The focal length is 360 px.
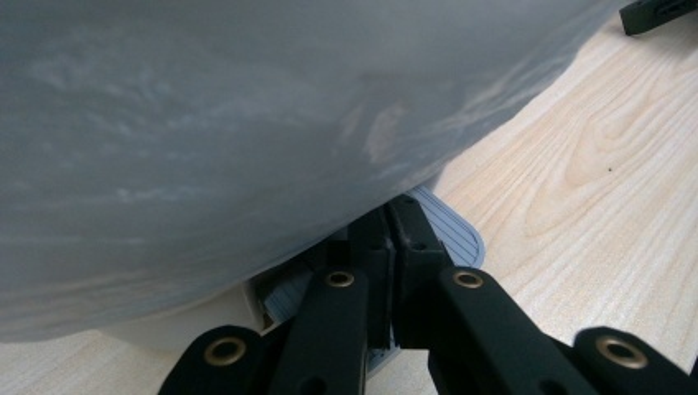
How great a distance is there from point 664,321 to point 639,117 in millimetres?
131

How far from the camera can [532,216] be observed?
163 mm

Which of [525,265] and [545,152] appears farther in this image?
[545,152]

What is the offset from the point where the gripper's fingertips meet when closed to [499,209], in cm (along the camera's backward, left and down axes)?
(-5.2, -6.0, -0.1)

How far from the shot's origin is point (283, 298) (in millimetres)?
93

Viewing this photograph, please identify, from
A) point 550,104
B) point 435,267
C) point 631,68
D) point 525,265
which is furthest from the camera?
point 631,68

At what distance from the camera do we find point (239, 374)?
0.165ft

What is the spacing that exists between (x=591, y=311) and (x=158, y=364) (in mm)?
159

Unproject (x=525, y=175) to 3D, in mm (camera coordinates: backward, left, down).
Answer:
(-178, -90, -11)

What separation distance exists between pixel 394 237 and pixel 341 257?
14mm

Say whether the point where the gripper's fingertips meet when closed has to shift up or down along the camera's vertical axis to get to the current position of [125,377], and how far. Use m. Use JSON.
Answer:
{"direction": "down", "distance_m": 0.054}

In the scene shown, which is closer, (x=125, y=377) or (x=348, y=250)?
(x=348, y=250)

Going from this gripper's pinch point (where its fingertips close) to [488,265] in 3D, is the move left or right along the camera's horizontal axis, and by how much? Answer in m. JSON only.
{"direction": "right", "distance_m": 0.047}

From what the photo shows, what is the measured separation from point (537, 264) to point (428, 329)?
0.093 m

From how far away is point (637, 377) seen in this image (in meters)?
0.049

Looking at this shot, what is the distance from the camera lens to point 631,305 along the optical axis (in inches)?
5.39

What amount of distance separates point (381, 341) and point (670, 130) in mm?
224

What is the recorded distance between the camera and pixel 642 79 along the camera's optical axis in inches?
9.14

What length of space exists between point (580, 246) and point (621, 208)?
0.035 m

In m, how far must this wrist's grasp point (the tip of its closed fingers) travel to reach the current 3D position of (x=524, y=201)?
0.092

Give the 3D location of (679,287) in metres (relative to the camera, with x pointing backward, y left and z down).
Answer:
(-0.142, -0.133, 0.036)

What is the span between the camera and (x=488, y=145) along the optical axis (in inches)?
7.51

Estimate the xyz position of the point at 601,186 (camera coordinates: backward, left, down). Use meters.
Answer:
(-0.174, -0.126, -0.005)

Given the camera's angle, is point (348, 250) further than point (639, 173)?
No

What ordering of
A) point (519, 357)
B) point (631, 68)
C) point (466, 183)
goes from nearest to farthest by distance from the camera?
point (519, 357) < point (466, 183) < point (631, 68)

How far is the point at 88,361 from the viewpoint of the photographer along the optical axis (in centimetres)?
12.1

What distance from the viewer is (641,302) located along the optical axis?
0.138 m
